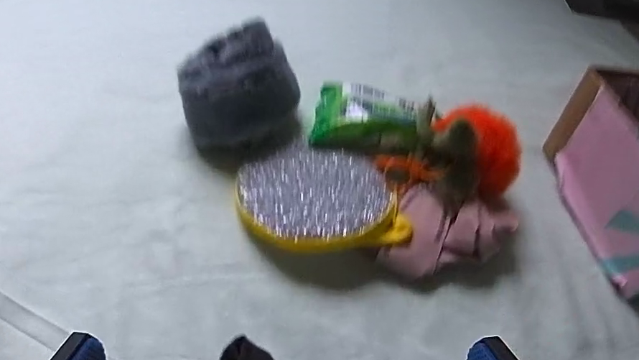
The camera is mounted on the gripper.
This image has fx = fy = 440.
Would the orange pompom have to shift right in the image to move horizontally toward the green wipes packet at pixel (360, 113)? Answer in JSON.
Answer:
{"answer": "no"}
If someone accidentally deleted half the image and the part of the pink cloth at pixel (446, 235) survived, which half went, left or right? Answer in JSON.
Answer:
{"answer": "left"}
Is the orange pompom neither right of the centre nor in the exact middle of the photo? Answer in JSON.
Answer:
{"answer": "no"}
In a mirrored, selfie-style preview of this shot, which way from the green wipes packet at pixel (360, 113) is the grey fuzzy hat: right or left? Answer in JSON.
Answer:
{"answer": "right"}
If y coordinates were measured upward from the bottom edge of the photo, which of the round silver scrubber or the green wipes packet at pixel (360, 113) would have the smaller y? Answer in JSON.
Answer:
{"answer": "the round silver scrubber"}
